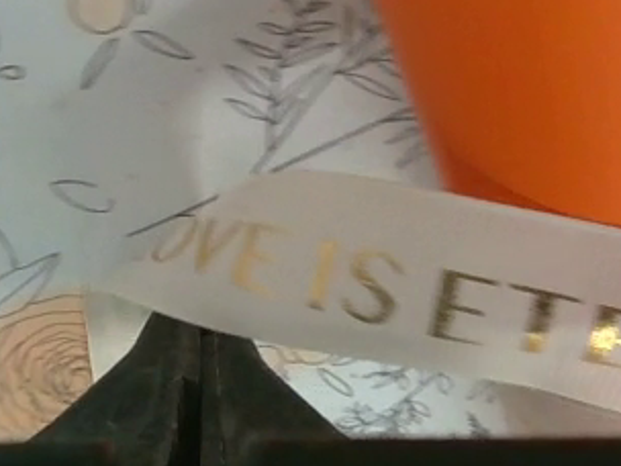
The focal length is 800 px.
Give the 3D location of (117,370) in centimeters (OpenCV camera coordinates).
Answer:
(-2.5, 1.8, 10.1)

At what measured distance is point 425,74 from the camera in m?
0.13

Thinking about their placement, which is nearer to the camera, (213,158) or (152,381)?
(152,381)

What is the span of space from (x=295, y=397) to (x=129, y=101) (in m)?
0.06

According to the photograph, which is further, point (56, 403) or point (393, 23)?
point (56, 403)

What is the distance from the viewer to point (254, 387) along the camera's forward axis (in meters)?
0.10

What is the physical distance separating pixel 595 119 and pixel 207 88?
0.06 meters

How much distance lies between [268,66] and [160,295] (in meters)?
0.04

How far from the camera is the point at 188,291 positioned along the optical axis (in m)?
0.13

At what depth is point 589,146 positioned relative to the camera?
12.9 cm

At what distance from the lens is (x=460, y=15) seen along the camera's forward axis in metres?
0.12

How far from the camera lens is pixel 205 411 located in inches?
3.54

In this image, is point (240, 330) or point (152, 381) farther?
point (240, 330)

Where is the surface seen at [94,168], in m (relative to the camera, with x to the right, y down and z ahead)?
(-0.037, -0.011, 0.133)

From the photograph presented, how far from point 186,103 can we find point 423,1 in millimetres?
40

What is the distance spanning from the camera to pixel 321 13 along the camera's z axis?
125mm

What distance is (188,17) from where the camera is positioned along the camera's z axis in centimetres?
12.2
